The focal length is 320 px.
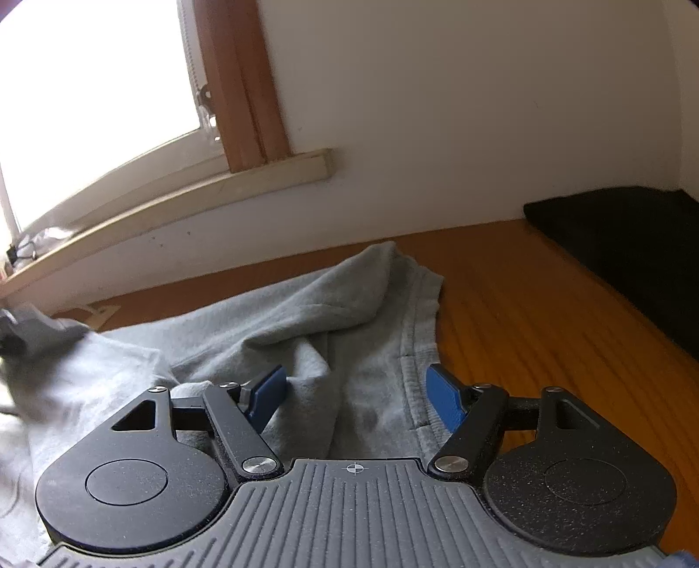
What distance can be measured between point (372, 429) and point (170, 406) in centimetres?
10.2

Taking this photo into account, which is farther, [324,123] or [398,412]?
[324,123]

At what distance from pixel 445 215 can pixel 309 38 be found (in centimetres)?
25.9

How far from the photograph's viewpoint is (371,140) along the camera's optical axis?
32.7 centimetres

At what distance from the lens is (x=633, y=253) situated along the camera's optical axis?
0.215 m

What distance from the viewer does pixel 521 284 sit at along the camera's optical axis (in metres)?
0.241

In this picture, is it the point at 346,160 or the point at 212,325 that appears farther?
the point at 346,160

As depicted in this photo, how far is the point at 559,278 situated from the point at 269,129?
31.7 centimetres

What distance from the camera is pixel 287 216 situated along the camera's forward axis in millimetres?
368

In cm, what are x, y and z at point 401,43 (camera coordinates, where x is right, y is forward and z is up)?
(5.1, 27.1, 26.2)

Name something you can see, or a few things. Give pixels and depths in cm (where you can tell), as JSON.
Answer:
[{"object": "window", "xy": [88, 88]}, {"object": "wooden worktop", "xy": [524, 306], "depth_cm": 21.8}]

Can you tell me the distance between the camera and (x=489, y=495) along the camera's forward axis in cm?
4.7

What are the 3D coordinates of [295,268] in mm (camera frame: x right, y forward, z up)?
(-63, 353, 24)

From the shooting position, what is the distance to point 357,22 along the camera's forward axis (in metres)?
0.259

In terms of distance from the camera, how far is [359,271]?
240 mm

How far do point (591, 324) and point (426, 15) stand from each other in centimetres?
34.1

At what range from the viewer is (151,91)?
0.383m

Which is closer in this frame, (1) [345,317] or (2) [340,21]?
(1) [345,317]
